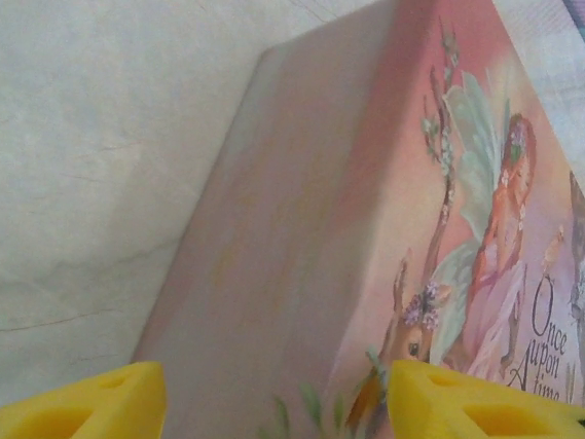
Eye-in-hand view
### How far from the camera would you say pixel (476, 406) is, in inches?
2.8 inches

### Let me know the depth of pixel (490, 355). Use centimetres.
14.2 centimetres

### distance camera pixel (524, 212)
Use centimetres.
15.8 centimetres

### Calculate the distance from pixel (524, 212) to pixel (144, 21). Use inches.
6.2 inches

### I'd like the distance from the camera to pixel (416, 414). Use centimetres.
7.7 centimetres

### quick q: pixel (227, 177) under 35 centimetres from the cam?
Yes

